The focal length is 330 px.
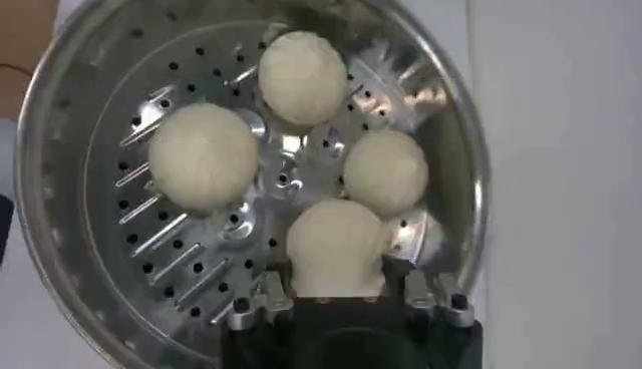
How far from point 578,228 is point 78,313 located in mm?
551

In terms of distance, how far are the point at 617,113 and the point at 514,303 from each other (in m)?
0.308

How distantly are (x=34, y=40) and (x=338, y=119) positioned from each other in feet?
4.247

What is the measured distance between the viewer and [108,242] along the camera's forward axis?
0.224m

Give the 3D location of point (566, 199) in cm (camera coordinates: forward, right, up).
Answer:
(45.9, 33.6, -1.1)

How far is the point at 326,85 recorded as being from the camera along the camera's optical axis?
262mm

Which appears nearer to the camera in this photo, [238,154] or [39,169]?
[39,169]

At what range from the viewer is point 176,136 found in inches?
8.54

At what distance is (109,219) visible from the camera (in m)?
0.227

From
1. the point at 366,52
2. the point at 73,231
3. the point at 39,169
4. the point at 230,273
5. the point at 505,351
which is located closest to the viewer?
the point at 39,169

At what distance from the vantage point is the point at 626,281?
0.444m

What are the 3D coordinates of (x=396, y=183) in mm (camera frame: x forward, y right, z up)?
(267, 58, 6)

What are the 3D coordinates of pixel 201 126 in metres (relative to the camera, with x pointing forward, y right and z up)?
(0.220, -0.082, 0.043)

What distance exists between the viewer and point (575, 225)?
0.452m

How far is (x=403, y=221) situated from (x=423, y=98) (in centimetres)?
11.1

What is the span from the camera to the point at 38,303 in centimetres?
31.8

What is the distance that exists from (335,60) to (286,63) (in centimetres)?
4.1

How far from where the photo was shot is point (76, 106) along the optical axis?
202 millimetres

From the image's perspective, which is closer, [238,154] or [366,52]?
[238,154]

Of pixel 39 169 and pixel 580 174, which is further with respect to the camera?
pixel 580 174

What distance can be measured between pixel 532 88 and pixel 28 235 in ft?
1.911

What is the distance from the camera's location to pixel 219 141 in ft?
0.734

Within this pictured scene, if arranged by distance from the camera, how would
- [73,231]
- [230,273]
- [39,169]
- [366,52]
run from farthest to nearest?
[366,52]
[230,273]
[73,231]
[39,169]
